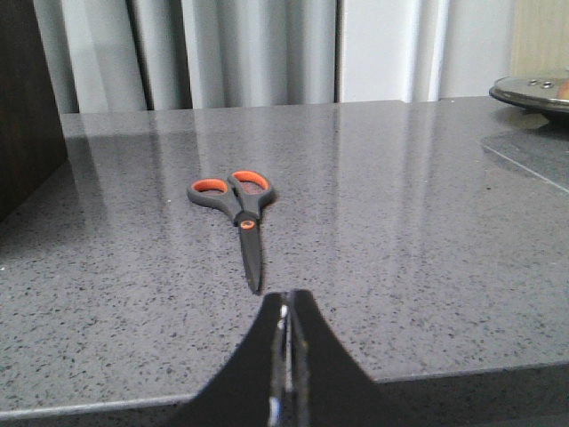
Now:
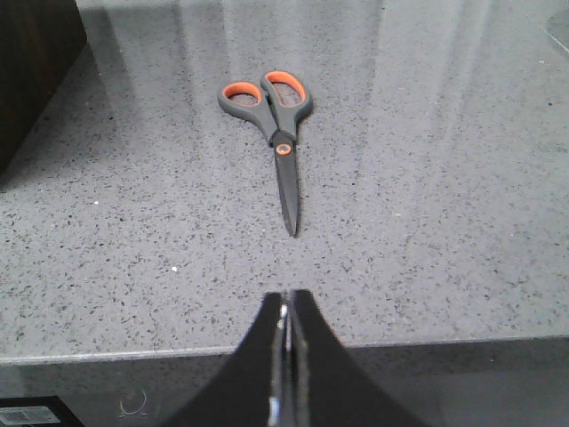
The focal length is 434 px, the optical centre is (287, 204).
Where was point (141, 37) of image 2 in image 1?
[119, 155]
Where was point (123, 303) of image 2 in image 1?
[73, 360]
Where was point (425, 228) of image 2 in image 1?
[385, 282]
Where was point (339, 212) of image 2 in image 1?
[301, 272]
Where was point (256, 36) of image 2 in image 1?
[225, 151]
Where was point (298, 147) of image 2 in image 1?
[261, 225]
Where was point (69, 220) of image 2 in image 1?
[27, 291]
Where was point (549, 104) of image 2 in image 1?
[488, 188]
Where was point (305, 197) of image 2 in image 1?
[268, 262]
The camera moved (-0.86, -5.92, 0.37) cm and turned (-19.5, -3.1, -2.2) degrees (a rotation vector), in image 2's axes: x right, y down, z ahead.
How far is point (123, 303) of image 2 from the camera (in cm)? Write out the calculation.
Match in image 1: (73, 360)
Lens distortion: small
With the camera's turn undone = (73, 360) rotated by (19.5, 3.1, 2.2) degrees = (110, 197)
Disparity in y = 197 - 303 = -106 px
Pixels from centre = 197 - 204 = -7 px
Depth = (focal length * move down - pixels from centre * move ahead) / disparity = (434 * (-5.92) - (-7) * 0.37) / (-106) = (-2569.28 - (-2.59)) / (-106) = -2566.69 / (-106) = 24.2 cm
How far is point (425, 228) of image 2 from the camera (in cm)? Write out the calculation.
Match in image 1: (385, 282)
Lens distortion: small
With the camera's turn undone = (385, 282) rotated by (19.5, 3.1, 2.2) degrees = (410, 137)
Disparity in y = 137 - 228 = -91 px
Pixels from centre = 137 - 204 = -67 px
Depth = (focal length * move down - pixels from centre * move ahead) / disparity = (434 * (-5.92) - (-67) * 0.37) / (-91) = (-2569.28 - (-24.79)) / (-91) = -2544.49 / (-91) = 28.0 cm
